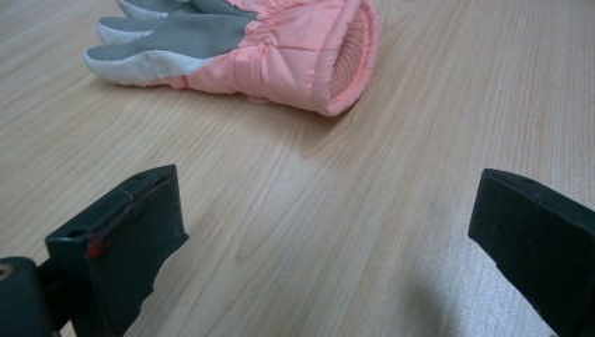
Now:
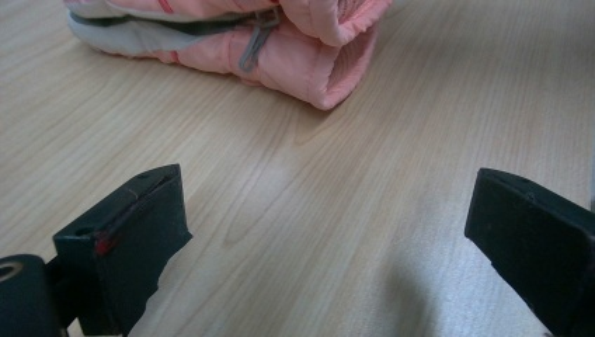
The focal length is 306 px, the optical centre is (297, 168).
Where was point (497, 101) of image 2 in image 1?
[503, 102]
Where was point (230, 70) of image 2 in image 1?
[237, 89]
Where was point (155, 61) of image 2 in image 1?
[166, 88]
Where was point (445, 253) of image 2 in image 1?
[460, 258]
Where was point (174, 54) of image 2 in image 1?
[184, 78]
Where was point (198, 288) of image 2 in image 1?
[212, 305]
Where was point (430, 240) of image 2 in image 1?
[443, 246]
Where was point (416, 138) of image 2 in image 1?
[422, 144]
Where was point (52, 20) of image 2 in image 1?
[72, 58]
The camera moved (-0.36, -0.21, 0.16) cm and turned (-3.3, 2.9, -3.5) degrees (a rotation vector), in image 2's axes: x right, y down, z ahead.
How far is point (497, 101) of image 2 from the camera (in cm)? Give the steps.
Match in image 1: (503, 102)
Lens distortion: small
With the camera's turn undone = (503, 102) rotated by (3.3, -2.9, 3.5) degrees = (488, 98)
Parallax in x = 488 - 497 = -9 px, too small to triangulate
Depth ≈ 16.7 cm
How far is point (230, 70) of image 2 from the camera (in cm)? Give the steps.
Match in image 1: (237, 89)
Lens distortion: small
With the camera's turn undone = (237, 89) rotated by (3.3, -2.9, 3.5) degrees = (225, 65)
Parallax in x = 225 - 230 = -5 px, too small to triangulate
Depth ≈ 18.1 cm
